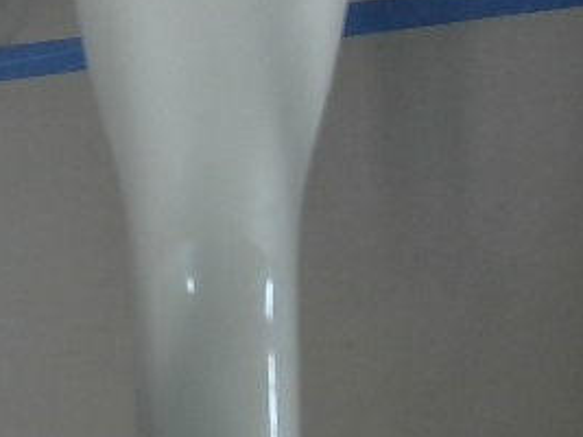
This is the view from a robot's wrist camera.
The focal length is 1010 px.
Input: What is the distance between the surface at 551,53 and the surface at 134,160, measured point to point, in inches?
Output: 8.7 inches
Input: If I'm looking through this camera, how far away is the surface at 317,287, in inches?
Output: 13.2 inches
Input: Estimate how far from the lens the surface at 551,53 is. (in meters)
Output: 0.328 meters
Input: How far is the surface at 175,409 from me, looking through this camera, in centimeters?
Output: 13.9 centimeters
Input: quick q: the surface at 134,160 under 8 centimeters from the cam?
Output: No
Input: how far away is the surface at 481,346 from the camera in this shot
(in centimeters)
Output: 36.1 centimeters
